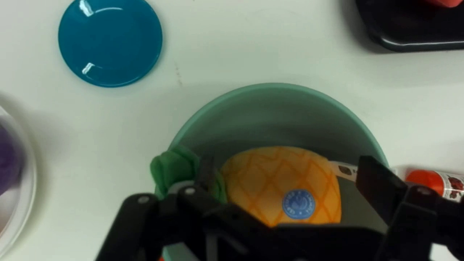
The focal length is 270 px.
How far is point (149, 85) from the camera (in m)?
0.27
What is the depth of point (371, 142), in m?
0.19
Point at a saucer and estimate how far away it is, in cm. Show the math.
Pixel: (110, 44)
Edge pixels: (58, 43), (162, 43)
Apparent size = 162 - 58 = 104 px
Physical size ≈ 10.0 cm
Depth = focal length * physical size / apparent size = 270 * 10.0 / 104 = 26.0 cm
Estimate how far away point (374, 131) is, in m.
0.28
